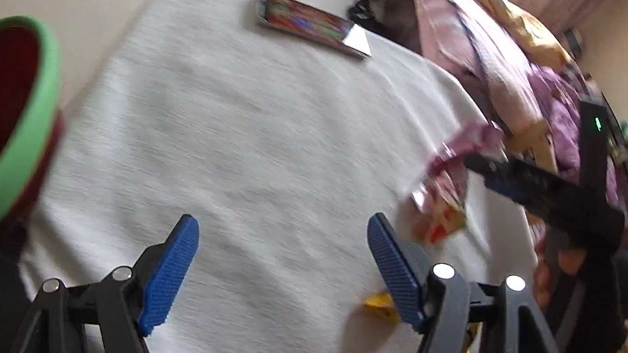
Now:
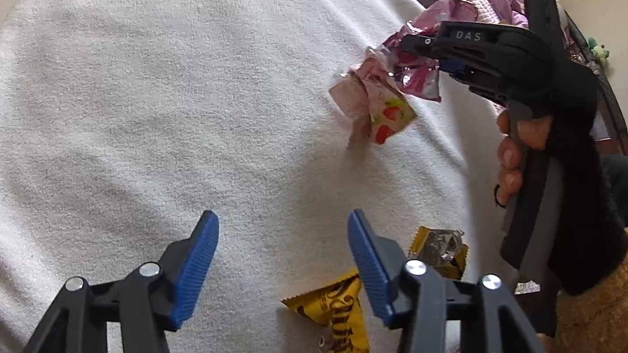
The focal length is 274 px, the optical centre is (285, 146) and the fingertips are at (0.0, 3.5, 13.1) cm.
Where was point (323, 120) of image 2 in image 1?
[393, 212]
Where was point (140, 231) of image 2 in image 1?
[245, 280]
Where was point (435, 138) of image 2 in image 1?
[474, 236]
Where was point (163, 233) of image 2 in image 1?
[265, 284]
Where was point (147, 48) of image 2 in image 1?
[262, 125]
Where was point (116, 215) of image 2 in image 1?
[227, 265]
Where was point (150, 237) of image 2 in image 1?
[253, 286]
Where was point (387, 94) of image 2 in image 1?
[447, 197]
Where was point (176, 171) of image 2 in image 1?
[282, 238]
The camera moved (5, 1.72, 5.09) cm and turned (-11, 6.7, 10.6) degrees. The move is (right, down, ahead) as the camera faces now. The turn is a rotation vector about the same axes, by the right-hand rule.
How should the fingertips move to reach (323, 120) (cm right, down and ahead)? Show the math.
In image 1: (393, 212)
Lens distortion: too large to triangulate
Depth by eye: about 21.4 cm
Right of the camera = (x - centre x) * depth / focal length = (323 - 285) * 21.4 / 274 = 3.0 cm
Down from the camera = (y - centre y) * depth / focal length = (120 - 146) * 21.4 / 274 = -2.0 cm
From the fingertips = (right, down, depth) - fingertips = (3.0, -2.0, 21.4) - (0.0, 3.5, 13.1) = (3.0, -5.5, 8.3) cm
Would closing now pinch that exact spot? no
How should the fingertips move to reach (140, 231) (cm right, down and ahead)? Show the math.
In image 1: (245, 280)
Lens distortion: too large to triangulate
Depth by eye: about 13.6 cm
Right of the camera: about -8.3 cm
Down from the camera: about 4.9 cm
From the fingertips = (right, down, depth) - fingertips = (-8.3, 4.9, 13.6) - (0.0, 3.5, 13.1) = (-8.3, 1.4, 0.5) cm
Would closing now pinch that exact spot? no
